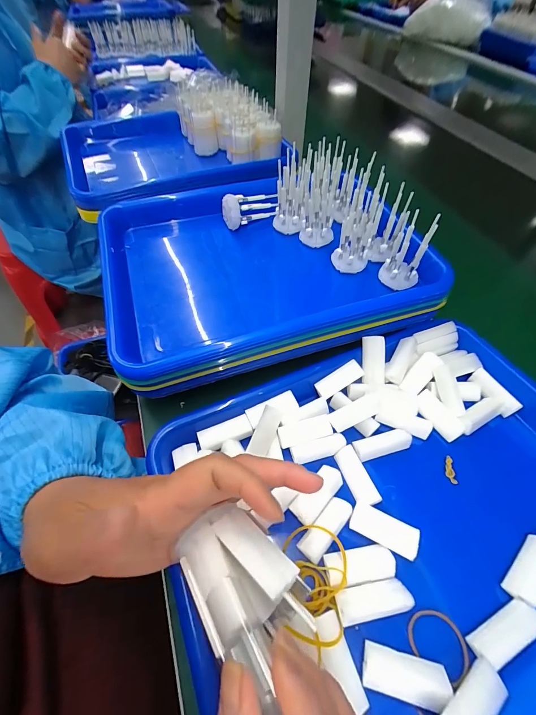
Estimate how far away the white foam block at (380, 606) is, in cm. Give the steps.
Edges: (339, 610), (410, 592)
Real span ~ 4.7 cm
Apparent span = sqrt((410 - 339)**2 + (610 - 592)**2) = 73 px
Focal length ~ 310 px
Distance = focal length * real span / apparent span = 310 * 4.7 / 73 = 20.0 cm
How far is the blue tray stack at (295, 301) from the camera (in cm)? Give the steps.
Edges: (110, 360), (448, 263)
Real span ~ 39.2 cm
Apparent span = sqrt((448 - 110)**2 + (360 - 263)**2) = 352 px
Distance = focal length * real span / apparent span = 310 * 39.2 / 352 = 34.5 cm
